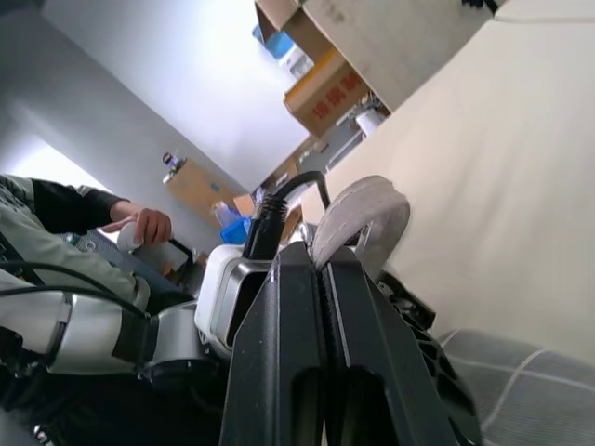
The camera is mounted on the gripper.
1. 0.11 m: is pixel (218, 259) farther than that from the camera? (yes/no)
yes
2. How far away from the viewer does the person located at (56, 214) sit? Tell me briefly.
About 0.850 m.
3. I'd like the distance from the camera to pixel (84, 348). Tell me briefly.
0.286 m.
4. Which object lies further away from the lens, pixel (490, 199) or pixel (46, 303)? Answer in a sentence.
Pixel (490, 199) lies farther out.
5. What depth would a depth sensor at the camera report for pixel (50, 340)? Answer in a sentence.
It's 0.276 m away.
6. Determine whether pixel (340, 327) is positioned farther from the camera than pixel (154, 321). (yes/no)
no
